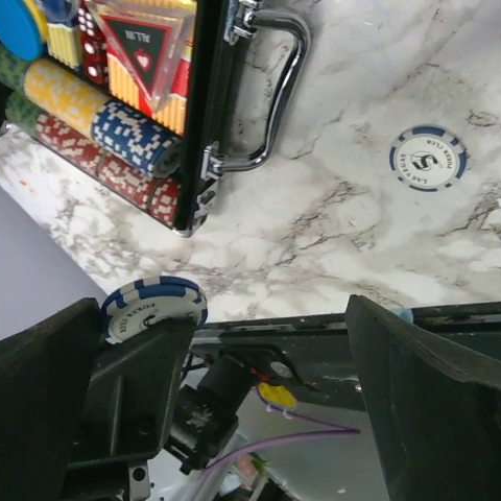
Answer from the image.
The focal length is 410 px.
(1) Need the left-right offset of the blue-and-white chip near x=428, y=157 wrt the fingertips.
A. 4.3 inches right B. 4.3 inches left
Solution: A
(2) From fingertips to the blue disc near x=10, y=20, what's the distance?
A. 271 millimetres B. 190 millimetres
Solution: A
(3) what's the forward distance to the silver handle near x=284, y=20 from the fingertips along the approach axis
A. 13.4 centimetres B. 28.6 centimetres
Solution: A
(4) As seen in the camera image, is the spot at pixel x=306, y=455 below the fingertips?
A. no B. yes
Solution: B
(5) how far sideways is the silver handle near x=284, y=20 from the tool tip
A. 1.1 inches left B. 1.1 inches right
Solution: B
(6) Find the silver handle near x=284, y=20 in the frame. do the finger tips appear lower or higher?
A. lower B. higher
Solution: A
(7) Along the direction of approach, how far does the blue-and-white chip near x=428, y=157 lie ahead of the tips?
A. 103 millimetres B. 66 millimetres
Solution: A
